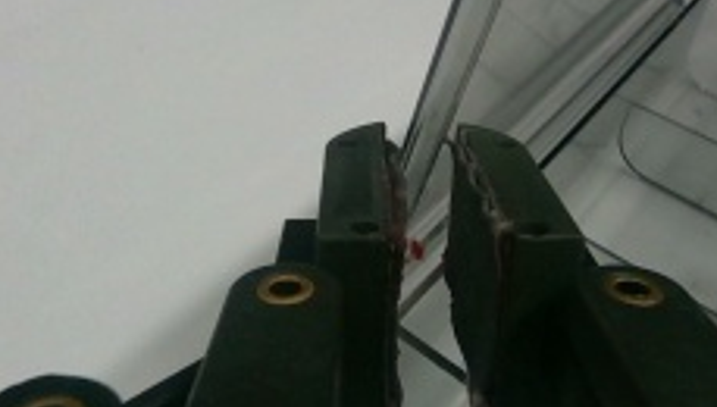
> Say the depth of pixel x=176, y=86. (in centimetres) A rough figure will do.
Close to 25 cm.
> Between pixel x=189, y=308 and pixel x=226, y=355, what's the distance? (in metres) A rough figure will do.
roughly 0.13 m
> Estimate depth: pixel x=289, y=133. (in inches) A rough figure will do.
Approximately 9 in.
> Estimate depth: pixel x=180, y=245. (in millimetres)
Roughly 199 mm from the viewpoint.
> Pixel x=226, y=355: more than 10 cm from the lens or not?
No
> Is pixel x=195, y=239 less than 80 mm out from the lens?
No
